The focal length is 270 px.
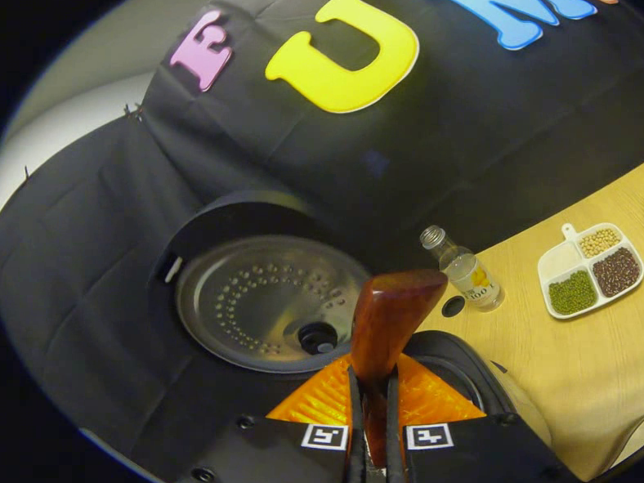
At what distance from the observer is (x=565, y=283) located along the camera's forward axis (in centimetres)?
26.6

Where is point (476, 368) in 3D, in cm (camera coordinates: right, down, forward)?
(12.1, 12.1, 16.3)

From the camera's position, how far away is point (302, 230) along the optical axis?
0.593 ft

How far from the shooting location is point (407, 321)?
0.282 feet

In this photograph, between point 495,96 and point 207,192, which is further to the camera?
point 207,192

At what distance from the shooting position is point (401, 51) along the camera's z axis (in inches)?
14.30

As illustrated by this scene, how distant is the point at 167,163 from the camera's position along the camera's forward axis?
0.77 metres

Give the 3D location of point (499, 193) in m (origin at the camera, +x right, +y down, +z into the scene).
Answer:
(0.365, -0.118, 0.445)

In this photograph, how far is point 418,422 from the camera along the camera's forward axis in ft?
0.22

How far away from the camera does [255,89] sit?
53.8cm

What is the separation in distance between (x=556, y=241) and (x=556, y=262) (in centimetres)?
8.0

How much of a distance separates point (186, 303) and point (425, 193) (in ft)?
1.65

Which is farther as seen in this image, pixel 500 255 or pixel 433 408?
pixel 500 255

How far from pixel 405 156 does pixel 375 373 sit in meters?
0.50

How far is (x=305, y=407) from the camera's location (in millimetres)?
82

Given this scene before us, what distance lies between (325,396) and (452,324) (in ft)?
1.51

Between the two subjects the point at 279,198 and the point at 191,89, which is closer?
the point at 279,198

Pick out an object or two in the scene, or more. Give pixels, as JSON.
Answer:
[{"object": "wooden table", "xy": [634, 351]}, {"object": "small clear bottle", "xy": [464, 270]}]
